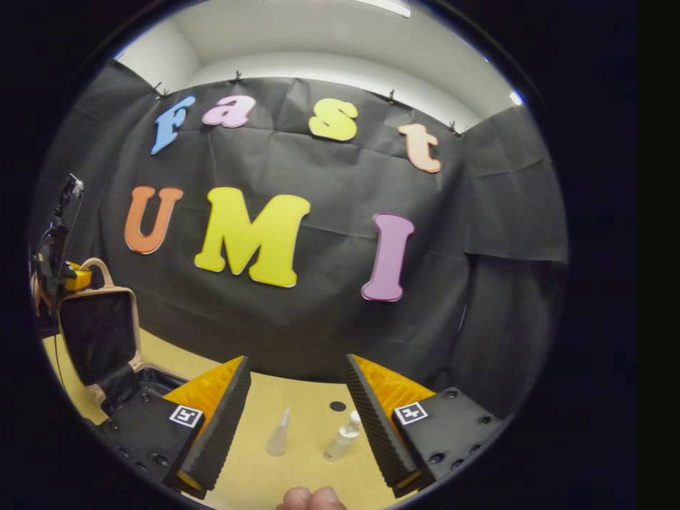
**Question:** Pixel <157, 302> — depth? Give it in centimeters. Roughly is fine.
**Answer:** 64

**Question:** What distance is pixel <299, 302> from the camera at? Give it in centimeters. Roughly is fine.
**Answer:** 70

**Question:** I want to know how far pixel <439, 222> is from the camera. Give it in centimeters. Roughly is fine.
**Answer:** 81

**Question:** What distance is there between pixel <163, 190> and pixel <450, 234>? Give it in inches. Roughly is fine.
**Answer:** 43

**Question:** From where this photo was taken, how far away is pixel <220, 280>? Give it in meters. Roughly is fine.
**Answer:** 0.68

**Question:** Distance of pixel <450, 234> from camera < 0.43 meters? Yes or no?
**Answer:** No

